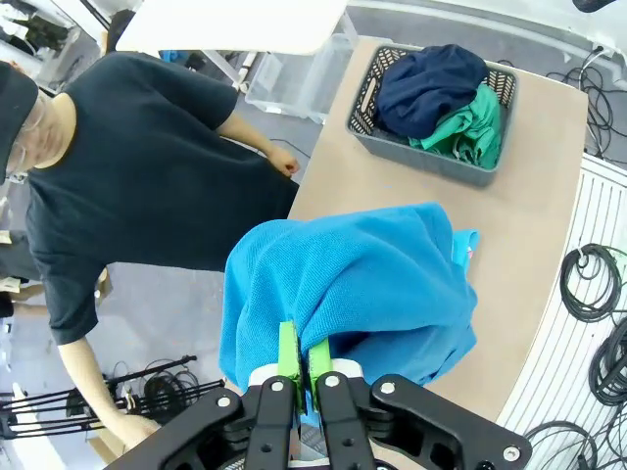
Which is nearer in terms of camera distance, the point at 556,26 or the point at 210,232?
the point at 210,232

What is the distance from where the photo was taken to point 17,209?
3442 mm

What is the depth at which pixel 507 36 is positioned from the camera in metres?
1.513

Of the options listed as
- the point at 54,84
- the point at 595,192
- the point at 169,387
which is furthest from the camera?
the point at 54,84

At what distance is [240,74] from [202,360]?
1795 millimetres

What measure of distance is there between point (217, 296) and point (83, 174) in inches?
57.53

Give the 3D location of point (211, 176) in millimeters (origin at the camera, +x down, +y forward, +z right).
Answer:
(-131, 735, -219)

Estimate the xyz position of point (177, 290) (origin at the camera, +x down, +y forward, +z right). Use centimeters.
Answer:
(32.3, 204.5, -82.6)

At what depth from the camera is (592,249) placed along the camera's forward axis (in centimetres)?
65.1

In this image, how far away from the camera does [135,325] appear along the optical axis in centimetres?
216.8

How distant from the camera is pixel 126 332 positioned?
2.201 m

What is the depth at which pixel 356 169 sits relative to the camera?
775 millimetres

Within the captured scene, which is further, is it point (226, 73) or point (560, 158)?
point (226, 73)

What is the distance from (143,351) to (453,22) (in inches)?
111.04

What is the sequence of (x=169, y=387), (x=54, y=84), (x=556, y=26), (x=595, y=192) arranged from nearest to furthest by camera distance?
1. (x=595, y=192)
2. (x=556, y=26)
3. (x=169, y=387)
4. (x=54, y=84)

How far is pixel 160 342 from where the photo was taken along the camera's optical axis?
6.743 feet

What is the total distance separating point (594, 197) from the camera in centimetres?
67.2

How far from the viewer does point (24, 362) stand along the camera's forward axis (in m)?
2.808

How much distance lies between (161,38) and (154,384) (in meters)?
1.991

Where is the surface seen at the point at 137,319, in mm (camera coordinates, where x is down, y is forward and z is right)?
(560, 2167, -1194)

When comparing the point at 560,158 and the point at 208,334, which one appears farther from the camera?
the point at 208,334

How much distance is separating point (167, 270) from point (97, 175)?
1672 mm

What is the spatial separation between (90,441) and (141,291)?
3.831 ft
